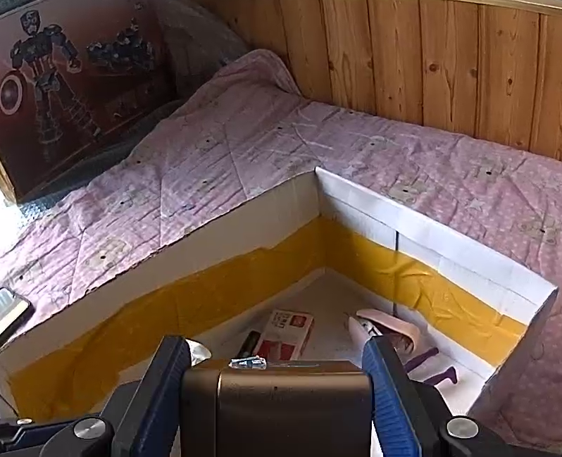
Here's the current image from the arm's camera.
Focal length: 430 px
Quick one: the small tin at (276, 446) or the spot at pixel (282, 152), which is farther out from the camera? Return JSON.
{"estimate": "spot at pixel (282, 152)"}
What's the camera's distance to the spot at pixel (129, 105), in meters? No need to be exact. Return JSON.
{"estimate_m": 0.84}
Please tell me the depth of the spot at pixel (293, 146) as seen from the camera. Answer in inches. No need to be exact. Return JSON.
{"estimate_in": 26}
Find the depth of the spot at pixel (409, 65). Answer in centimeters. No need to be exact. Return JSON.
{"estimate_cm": 62}
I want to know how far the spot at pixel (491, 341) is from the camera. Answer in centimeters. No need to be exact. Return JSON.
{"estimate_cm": 29}
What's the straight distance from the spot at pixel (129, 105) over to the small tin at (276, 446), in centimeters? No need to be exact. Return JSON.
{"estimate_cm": 87}
